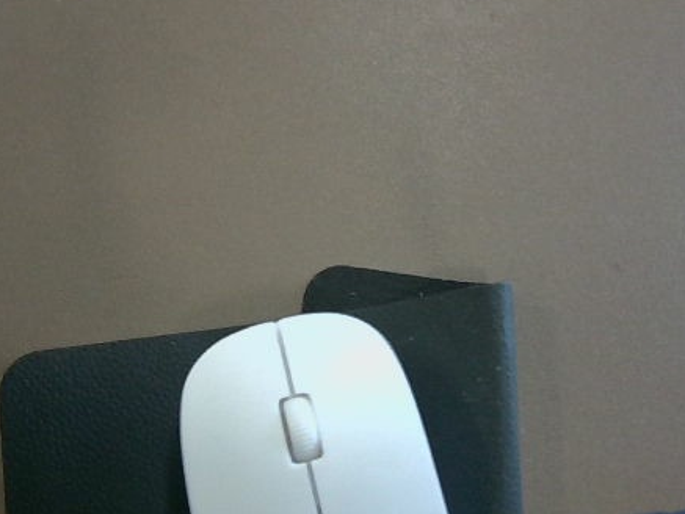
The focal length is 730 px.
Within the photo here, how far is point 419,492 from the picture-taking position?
0.171m

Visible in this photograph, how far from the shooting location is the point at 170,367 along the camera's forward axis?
19.7 centimetres

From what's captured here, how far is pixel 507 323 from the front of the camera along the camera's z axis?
0.201m

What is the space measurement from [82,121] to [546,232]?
0.140 meters

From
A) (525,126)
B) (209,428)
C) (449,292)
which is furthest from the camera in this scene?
(525,126)

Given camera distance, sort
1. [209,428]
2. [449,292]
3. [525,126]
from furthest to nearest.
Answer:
[525,126], [449,292], [209,428]

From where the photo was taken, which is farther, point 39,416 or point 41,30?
point 41,30

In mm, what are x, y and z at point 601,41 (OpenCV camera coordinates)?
(80, -67, 233)

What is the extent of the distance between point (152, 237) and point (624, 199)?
139mm

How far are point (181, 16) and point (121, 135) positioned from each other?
42 mm

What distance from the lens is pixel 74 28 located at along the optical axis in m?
0.221

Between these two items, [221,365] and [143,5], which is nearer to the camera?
[221,365]

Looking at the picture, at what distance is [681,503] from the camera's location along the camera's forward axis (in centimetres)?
20.1

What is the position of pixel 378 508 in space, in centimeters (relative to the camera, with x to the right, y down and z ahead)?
(0.8, 5.9, 16.8)

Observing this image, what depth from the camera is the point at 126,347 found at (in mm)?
198

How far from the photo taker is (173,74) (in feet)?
0.722

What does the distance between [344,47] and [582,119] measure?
0.076 meters

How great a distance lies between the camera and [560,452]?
201 mm

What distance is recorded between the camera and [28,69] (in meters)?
0.217

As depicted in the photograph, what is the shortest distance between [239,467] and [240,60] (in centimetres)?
12.2

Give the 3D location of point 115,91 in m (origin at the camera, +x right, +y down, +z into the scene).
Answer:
(-0.068, -0.049, 0.217)

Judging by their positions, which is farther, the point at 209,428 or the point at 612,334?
the point at 612,334

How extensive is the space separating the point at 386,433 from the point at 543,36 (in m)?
0.135
